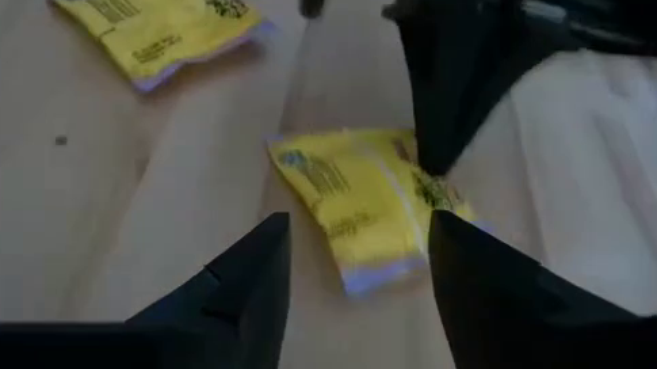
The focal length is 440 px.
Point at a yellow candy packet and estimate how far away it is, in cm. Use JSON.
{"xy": [373, 197], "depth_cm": 17.9}
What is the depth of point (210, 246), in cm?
16.0
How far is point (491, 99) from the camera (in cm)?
18.8
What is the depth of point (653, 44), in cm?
18.0
